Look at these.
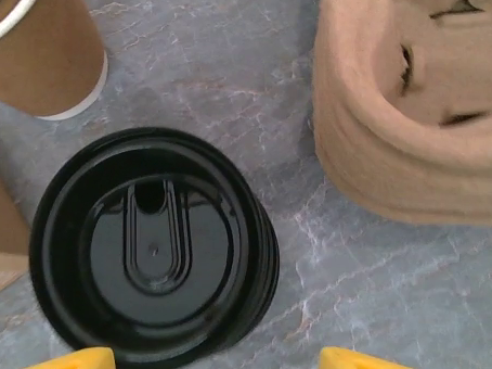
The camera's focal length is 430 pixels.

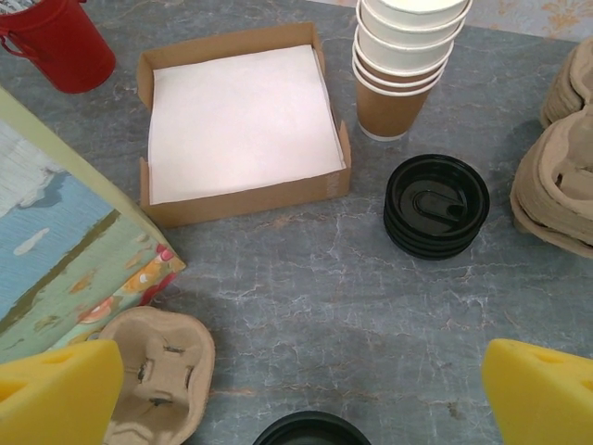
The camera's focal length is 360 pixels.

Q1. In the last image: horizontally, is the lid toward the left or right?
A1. Right.

